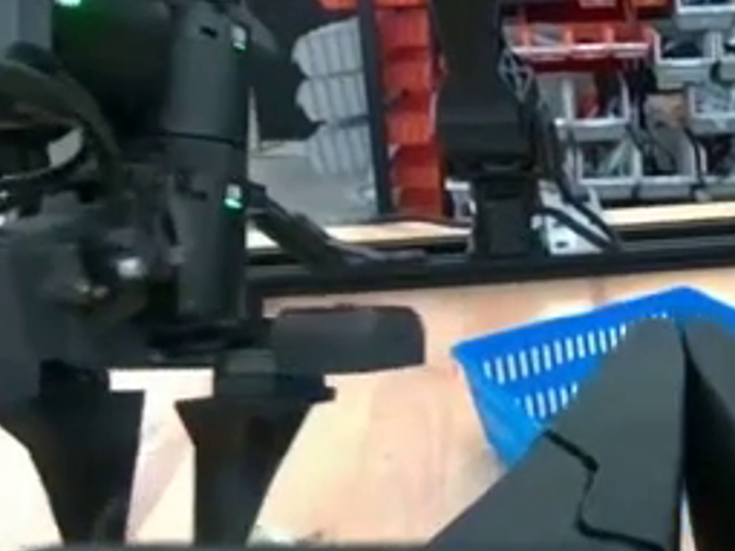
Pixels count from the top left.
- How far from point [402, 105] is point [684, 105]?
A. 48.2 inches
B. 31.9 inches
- B.
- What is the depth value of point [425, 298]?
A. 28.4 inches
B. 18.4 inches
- A.
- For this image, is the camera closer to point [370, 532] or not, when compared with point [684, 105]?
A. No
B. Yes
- B.
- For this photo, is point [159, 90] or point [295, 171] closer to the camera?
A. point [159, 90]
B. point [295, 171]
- A.
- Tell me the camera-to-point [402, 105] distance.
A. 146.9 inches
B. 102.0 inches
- B.
